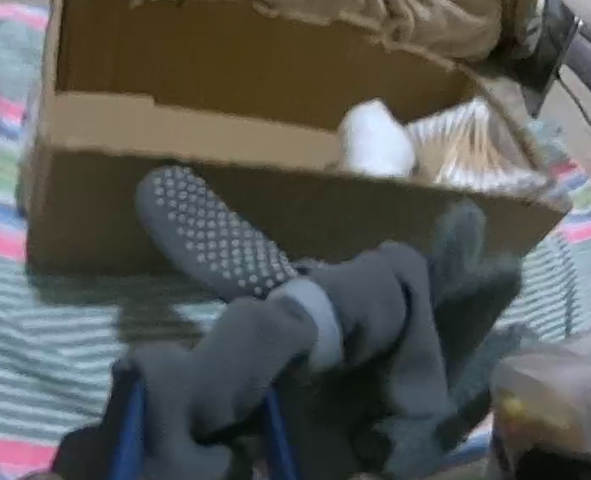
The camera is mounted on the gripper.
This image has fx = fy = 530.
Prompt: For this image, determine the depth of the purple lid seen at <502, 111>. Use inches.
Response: Not visible.

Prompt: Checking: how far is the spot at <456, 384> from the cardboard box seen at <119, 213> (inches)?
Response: 4.8

